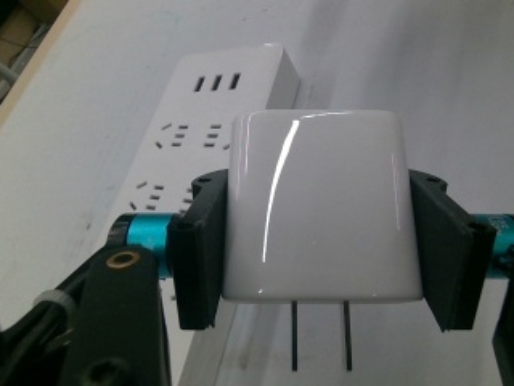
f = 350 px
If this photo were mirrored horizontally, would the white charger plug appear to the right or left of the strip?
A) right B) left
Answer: B)
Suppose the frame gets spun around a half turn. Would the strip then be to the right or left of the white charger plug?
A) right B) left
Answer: A)
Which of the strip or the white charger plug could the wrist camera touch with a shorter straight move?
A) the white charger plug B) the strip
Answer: A)
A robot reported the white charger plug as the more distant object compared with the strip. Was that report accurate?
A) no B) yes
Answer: A)
